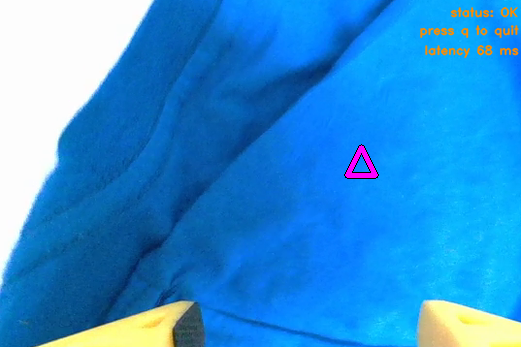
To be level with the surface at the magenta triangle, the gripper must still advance 0.058 m.
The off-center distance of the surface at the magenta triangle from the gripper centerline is 0.019 m right.
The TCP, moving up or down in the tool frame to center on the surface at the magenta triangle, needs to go 0.018 m up.
